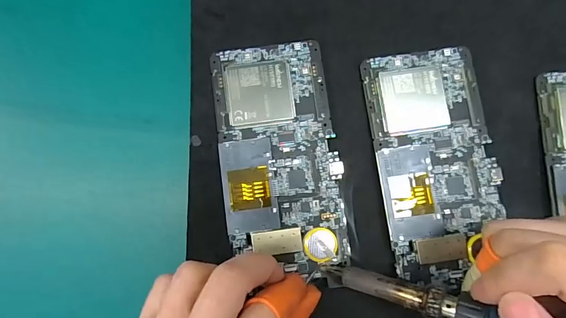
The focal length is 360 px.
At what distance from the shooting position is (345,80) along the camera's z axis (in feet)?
0.784

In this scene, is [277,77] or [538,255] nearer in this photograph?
[538,255]

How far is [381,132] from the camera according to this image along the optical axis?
0.229m

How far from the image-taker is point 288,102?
230 mm

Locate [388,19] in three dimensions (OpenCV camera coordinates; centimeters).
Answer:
(7.1, -9.4, 24.0)

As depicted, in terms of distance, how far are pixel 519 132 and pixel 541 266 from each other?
12.9 centimetres

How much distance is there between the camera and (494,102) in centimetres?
23.4

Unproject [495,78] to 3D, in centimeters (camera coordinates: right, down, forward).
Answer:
(14.0, -5.3, 23.7)

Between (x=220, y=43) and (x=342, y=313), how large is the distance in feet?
0.626

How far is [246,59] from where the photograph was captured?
234mm

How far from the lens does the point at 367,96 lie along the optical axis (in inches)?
9.16

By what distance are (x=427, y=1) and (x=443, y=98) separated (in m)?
0.068

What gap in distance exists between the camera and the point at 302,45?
0.774 feet

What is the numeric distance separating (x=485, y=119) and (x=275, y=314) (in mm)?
178

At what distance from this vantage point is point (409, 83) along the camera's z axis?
23.0 centimetres

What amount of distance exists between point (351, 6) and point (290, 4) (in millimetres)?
41

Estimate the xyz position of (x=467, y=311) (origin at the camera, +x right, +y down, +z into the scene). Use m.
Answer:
(0.083, 0.068, 0.161)

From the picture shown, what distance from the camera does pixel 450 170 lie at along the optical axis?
22.6 cm

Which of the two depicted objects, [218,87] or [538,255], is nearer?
[538,255]

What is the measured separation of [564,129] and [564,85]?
0.028 m
